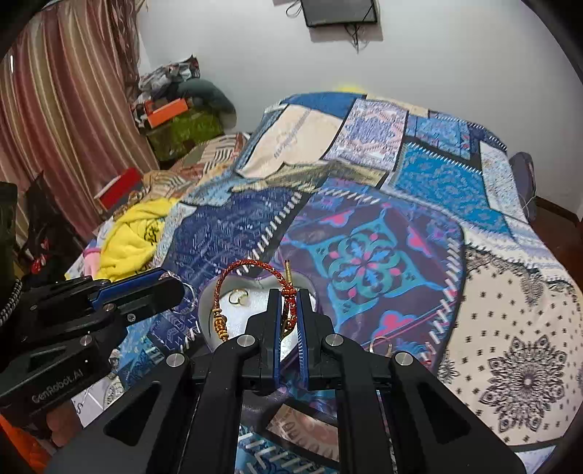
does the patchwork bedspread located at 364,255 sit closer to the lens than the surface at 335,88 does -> Yep
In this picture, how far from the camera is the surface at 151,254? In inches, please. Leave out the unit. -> 16.4
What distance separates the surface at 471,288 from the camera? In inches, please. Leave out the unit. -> 6.2
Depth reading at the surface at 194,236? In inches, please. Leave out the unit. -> 11.5
